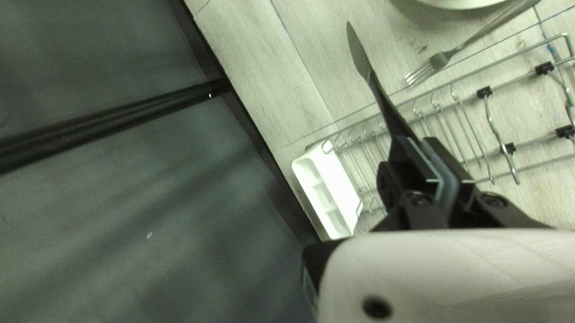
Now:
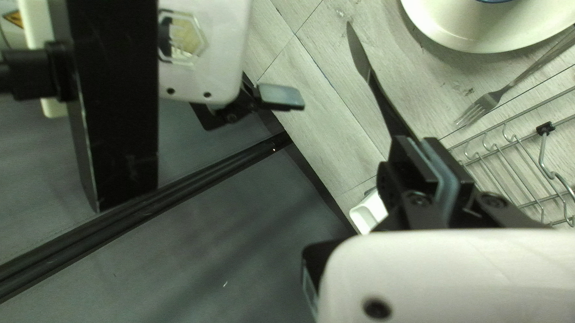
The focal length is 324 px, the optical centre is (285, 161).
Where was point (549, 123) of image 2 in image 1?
[488, 87]
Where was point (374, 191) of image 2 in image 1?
[315, 146]
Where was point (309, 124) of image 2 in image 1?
[253, 69]
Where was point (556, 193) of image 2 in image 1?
[482, 155]
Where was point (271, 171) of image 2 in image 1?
[206, 118]
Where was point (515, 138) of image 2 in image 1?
[456, 100]
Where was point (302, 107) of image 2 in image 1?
moved
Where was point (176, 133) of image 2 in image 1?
[92, 57]
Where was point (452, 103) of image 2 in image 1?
[404, 59]
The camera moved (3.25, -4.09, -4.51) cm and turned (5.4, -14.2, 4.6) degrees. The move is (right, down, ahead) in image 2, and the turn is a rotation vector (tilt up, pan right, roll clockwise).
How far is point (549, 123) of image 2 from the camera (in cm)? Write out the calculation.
In image 1: (488, 87)
Lens distortion: small
Without the rotation = (488, 87) rotated by (-5.4, 14.2, -4.6) degrees = (609, 83)
Shift in x = 609 - 549 = 60 px
Pixels from centre = 609 - 285 = 324 px
Depth = (focal length · move right - pixels from centre · move ahead) / shift = (324 · 3.25 - 324 · (-4.51)) / 60 = (1053 - (-1461.24)) / 60 = 2514.24 / 60 = 41.9 cm
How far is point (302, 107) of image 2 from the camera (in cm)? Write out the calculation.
In image 1: it moved, so can't triangulate
Depth by eye ≈ 29.1 cm
